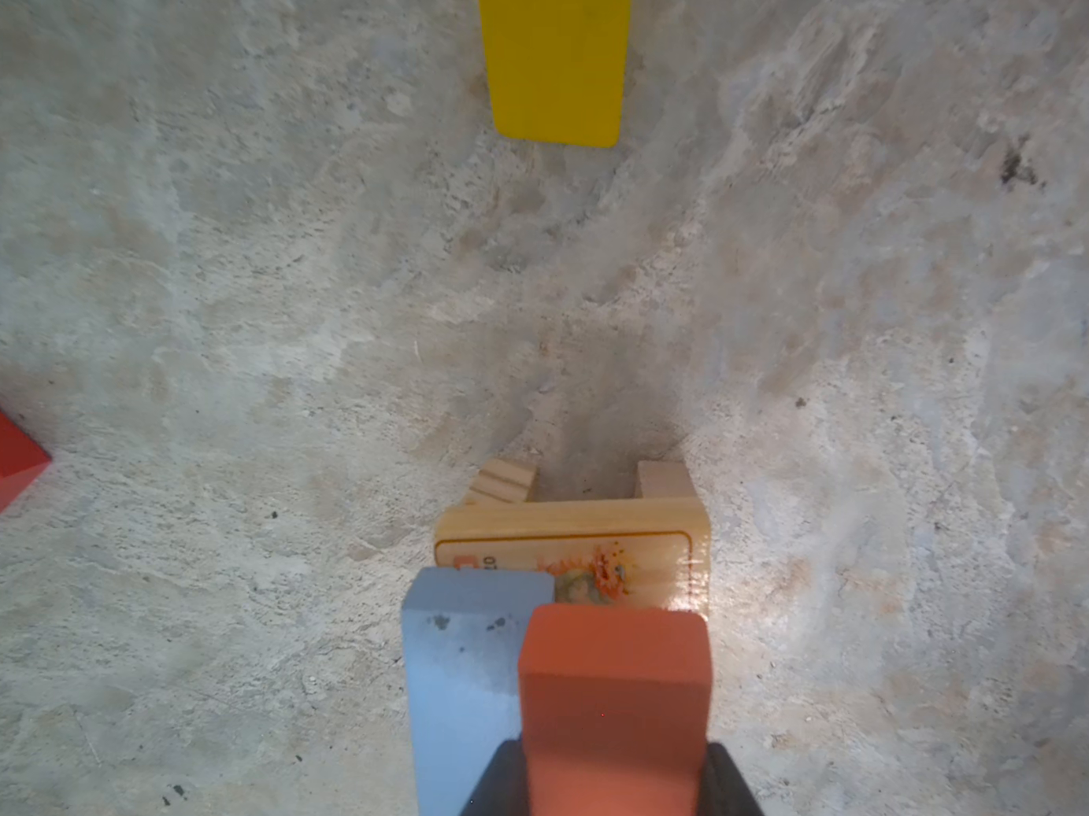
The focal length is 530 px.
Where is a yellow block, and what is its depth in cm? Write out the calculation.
Pixel: (557, 8)
Opposite edges: (485, 53), (625, 53)
Apparent size = 625 - 485 = 140 px
Real size ~ 2.9 cm
Distance from the camera = focal length * real size / apparent size = 530 * 2.9 / 140 = 11.0 cm
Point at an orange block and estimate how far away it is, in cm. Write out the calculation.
Pixel: (614, 670)
Opposite edges: (525, 754), (703, 754)
Apparent size = 703 - 525 = 178 px
Real size ~ 2.8 cm
Distance from the camera = focal length * real size / apparent size = 530 * 2.8 / 178 = 8.3 cm
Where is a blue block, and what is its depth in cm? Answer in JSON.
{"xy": [468, 611], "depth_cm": 10.1}
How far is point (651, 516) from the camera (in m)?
0.114
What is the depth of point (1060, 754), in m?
0.190
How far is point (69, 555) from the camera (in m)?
0.164
